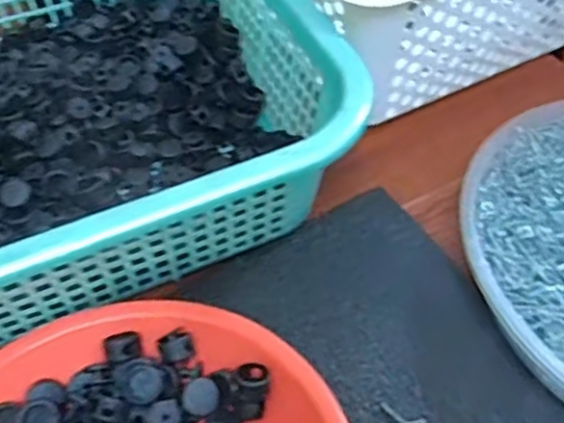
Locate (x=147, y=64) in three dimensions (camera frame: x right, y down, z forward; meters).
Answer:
(-0.089, -0.101, 0.464)

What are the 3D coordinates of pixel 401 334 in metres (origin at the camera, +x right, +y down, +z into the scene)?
(0.063, 0.063, 0.352)

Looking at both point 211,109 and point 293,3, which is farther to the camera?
point 211,109

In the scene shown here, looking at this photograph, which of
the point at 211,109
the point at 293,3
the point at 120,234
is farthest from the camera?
the point at 211,109

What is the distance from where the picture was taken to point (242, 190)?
0.338 metres

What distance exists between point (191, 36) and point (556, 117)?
25.2 cm

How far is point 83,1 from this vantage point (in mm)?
505

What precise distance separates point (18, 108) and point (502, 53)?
12.71 inches

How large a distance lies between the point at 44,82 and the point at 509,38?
31.0cm

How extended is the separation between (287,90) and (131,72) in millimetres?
114

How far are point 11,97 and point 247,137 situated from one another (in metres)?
0.144

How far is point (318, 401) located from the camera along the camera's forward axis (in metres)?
0.308

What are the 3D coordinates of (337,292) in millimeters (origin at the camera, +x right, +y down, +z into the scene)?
(32, 43, 373)

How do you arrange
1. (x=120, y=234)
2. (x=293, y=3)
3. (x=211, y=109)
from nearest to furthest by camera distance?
1. (x=120, y=234)
2. (x=293, y=3)
3. (x=211, y=109)

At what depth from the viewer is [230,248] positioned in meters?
0.383

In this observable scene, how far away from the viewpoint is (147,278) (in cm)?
36.9

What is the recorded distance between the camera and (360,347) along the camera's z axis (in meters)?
0.351

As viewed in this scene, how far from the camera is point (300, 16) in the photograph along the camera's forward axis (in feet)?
1.258

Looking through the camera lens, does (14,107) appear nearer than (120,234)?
No

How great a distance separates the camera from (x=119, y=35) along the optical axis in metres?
0.482

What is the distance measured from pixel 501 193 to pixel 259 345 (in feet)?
0.540

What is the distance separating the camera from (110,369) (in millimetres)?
325
